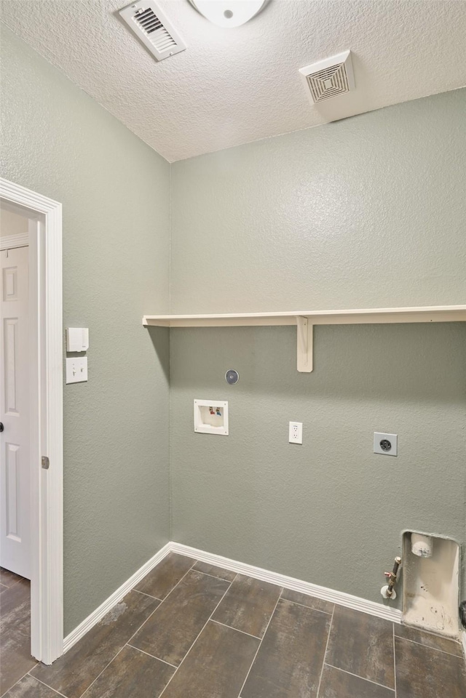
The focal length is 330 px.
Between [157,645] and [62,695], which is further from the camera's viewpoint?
[157,645]

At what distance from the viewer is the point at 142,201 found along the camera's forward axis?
2.02 m

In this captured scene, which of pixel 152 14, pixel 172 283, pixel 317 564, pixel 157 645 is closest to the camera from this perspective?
pixel 152 14

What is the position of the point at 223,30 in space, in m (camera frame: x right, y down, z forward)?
(-0.03, -1.22, 1.28)

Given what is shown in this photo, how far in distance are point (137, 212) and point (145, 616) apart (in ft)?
7.30

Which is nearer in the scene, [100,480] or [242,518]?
[100,480]

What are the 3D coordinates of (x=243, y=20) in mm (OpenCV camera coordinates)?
(39, -1201, 1218)

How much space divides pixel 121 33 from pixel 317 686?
9.04 feet

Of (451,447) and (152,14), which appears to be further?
(451,447)

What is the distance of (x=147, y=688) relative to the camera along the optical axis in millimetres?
1368

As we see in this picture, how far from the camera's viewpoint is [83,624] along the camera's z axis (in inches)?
63.7

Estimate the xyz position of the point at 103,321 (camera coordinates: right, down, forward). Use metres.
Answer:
(-0.68, -0.15, 1.75)

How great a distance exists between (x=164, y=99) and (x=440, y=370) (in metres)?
1.92

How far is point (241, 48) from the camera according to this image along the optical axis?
4.47ft

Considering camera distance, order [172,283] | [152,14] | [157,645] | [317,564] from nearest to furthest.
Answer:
[152,14], [157,645], [317,564], [172,283]

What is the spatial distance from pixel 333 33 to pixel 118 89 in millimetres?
991

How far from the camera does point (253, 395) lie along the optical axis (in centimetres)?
204

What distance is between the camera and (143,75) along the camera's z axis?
1.51 m

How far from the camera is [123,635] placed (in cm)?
162

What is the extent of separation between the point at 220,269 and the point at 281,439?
1115 mm

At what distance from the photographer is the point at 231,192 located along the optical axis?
6.81 ft

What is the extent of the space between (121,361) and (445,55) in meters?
2.05

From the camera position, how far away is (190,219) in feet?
7.24
